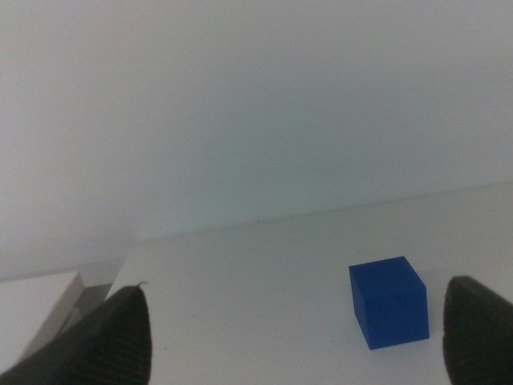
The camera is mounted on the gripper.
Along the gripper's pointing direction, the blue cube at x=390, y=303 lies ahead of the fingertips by 22cm.
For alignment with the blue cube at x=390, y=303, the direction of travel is right.
